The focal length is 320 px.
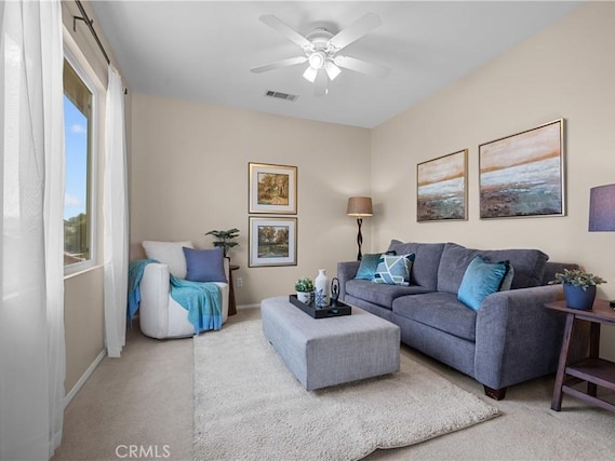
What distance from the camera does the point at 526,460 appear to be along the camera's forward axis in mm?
1416

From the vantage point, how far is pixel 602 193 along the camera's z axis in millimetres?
1786

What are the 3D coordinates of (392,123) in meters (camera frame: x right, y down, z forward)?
(1.26, -1.57, 4.62)

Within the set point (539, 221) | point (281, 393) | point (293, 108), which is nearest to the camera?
point (281, 393)

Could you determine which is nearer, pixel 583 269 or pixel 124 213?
pixel 583 269

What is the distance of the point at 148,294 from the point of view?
318 cm

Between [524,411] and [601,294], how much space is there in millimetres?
1155

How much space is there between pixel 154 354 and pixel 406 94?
3.88 meters

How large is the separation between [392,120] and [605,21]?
258cm

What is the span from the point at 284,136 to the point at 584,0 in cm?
337

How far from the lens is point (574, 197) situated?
2.40 meters

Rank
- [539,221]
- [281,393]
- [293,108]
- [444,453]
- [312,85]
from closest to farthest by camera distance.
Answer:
[444,453] < [281,393] < [539,221] < [312,85] < [293,108]

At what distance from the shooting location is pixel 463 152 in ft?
11.2

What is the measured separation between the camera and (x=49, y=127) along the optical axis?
1.55 metres

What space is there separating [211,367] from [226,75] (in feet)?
9.58

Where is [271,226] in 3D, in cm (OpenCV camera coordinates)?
(-50, -6, 456)

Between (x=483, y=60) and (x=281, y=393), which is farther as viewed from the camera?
(x=483, y=60)

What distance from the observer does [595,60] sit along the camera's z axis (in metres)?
2.27

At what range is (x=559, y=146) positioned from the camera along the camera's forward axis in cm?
248

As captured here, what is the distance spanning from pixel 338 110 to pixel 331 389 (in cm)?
360

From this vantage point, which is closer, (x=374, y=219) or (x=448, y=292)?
(x=448, y=292)

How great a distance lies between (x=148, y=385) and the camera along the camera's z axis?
2196 millimetres

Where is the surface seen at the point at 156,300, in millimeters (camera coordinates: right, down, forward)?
(-1452, 676, 3122)
